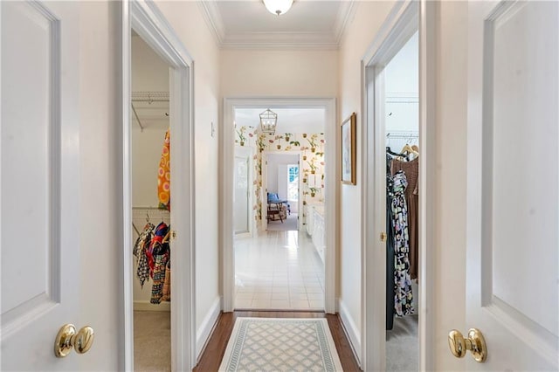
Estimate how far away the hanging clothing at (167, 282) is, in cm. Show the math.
Edge pixels: (168, 259), (168, 301)
True size ≈ 33.8 cm
Size in the image = 301 − 259 = 42 px
Focal length ≈ 290 px
Distance = focal length × true size / size in the image = 290 × 33.8 / 42 = 233.4 cm
